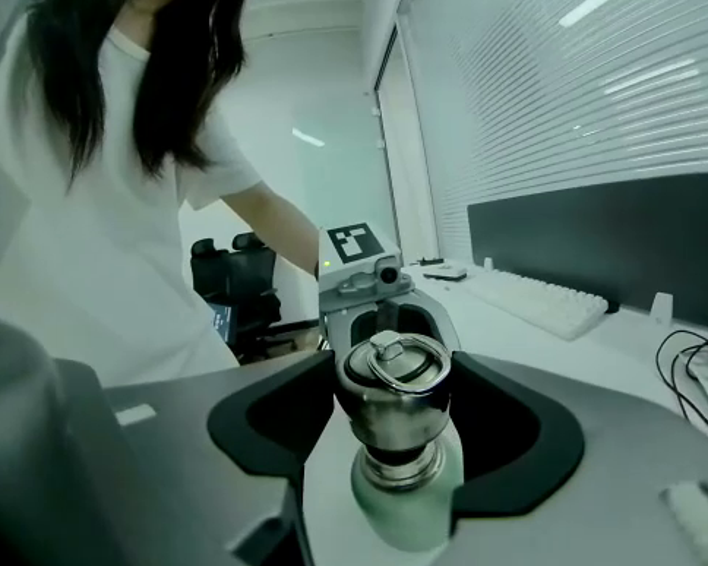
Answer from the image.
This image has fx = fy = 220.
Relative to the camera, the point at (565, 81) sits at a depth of two hundred thirteen millimetres.
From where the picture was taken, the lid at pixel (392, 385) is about seventy-nine millimetres away.
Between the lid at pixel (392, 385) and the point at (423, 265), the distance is nine hundred fifty-two millimetres.
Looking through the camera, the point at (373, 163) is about one thousand eight hundred fifty-nine millimetres away.
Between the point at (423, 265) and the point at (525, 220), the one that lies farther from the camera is the point at (423, 265).
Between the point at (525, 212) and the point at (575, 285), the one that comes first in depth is the point at (575, 285).
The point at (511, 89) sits three hundred sixty-six millimetres from the camera.
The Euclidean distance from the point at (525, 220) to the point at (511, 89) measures three hundred eighty-seven millimetres.
